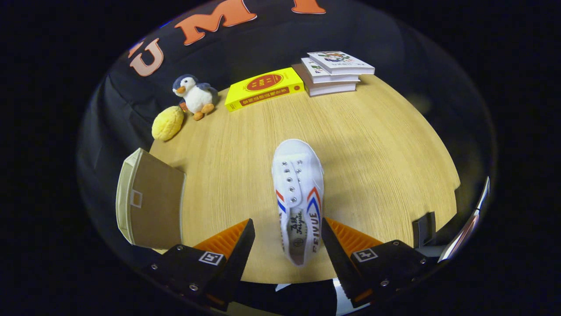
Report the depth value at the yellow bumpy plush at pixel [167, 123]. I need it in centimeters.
About 40.4 cm
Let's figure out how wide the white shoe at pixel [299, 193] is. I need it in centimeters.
About 6.5 cm
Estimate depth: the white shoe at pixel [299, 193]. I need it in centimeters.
About 20.1 cm
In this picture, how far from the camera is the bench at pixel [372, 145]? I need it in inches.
About 10.5 in
